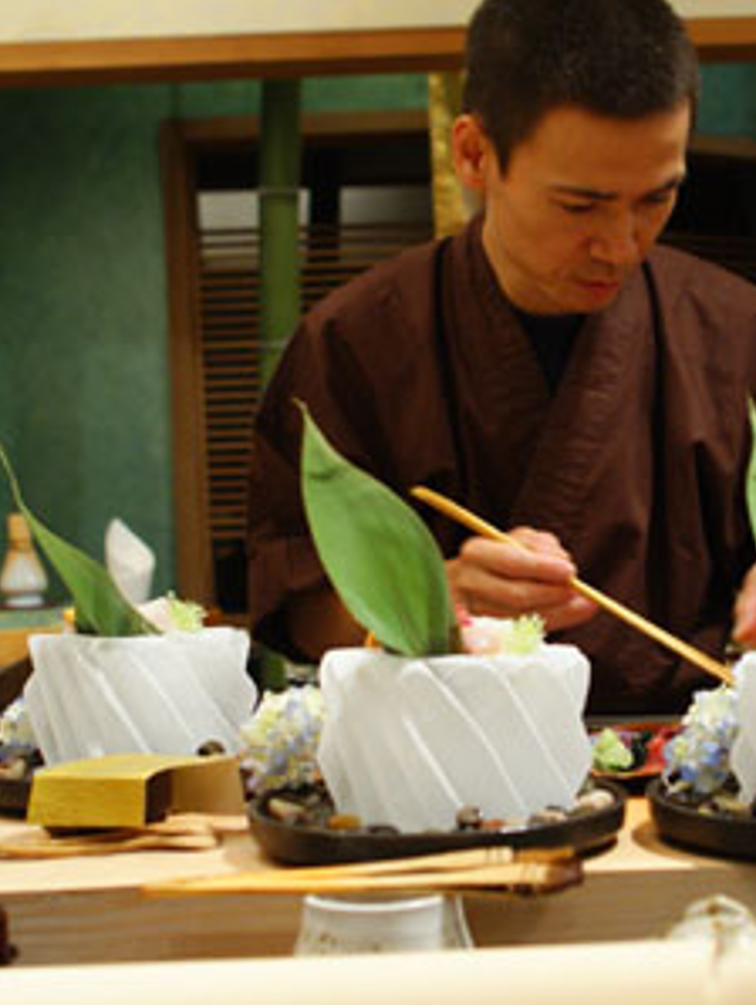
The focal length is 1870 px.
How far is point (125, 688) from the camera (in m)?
1.448
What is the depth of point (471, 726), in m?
1.216
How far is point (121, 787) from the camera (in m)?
1.318
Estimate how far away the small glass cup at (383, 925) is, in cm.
101.7
